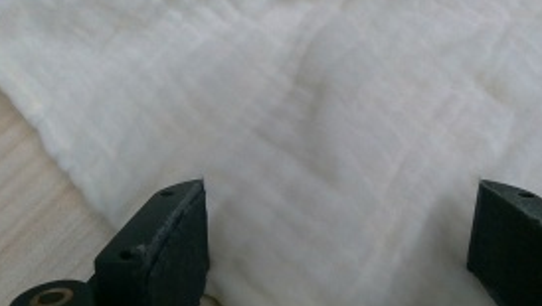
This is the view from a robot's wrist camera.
Query: distance camera the surface at (x=311, y=58)
Result: 130mm
Query: I want to know how far the surface at (x=303, y=273) is from the camera.
Result: 105mm
Query: Which is the far one, the surface at (x=485, y=228) or the surface at (x=149, y=91)?
Result: The surface at (x=149, y=91)
Query: Quick one: how much further out is the surface at (x=54, y=72) than the surface at (x=408, y=188)?
Result: 24mm
